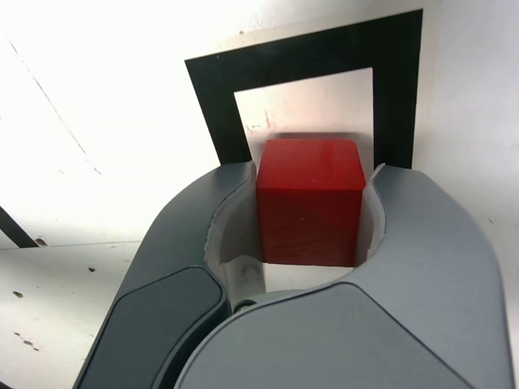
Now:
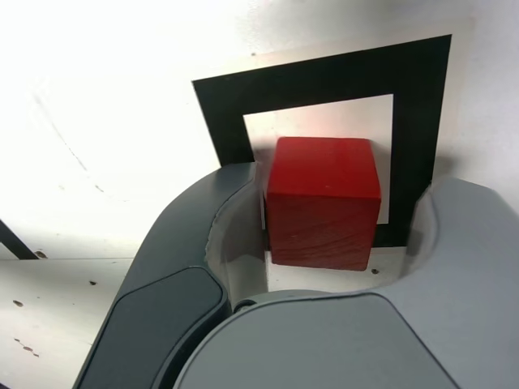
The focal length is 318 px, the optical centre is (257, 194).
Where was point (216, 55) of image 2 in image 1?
[206, 35]
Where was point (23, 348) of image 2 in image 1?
[24, 342]
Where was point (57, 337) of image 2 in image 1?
[57, 329]
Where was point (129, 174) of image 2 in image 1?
[126, 156]
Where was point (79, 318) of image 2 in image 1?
[79, 307]
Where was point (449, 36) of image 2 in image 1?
[421, 10]
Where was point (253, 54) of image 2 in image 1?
[241, 32]
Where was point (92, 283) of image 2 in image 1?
[91, 269]
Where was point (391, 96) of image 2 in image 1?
[370, 70]
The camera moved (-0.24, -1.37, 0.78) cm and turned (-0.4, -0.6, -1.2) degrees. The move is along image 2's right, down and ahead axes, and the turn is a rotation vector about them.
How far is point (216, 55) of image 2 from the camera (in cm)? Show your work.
Match in image 1: (206, 35)
Lens distortion: small
Corrected for the turn = (206, 35) rotated by (0.4, 0.6, 1.2) degrees = (213, 31)
Disparity in y = 31 - 55 = -24 px
Pixels from centre = 31 - 194 = -163 px
Depth = (focal length · move down - pixels from centre · move ahead) / disparity = (318 · (-1.37) - (-163) · 0.78) / (-24) = (-435.66 - (-127.14)) / (-24) = -308.52 / (-24) = 12.9 cm
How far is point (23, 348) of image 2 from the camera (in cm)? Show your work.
Match in image 1: (24, 342)
Lens distortion: small
Corrected for the turn = (24, 342) rotated by (0.4, 0.6, 1.2) degrees = (27, 333)
Disparity in y = 333 - 348 = -15 px
Pixels from centre = 333 - 194 = 139 px
Depth = (focal length · move down - pixels from centre · move ahead) / disparity = (318 · (-1.37) - 139 · 0.78) / (-15) = (-435.66 - 108.42) / (-15) = -544.08 / (-15) = 36.3 cm
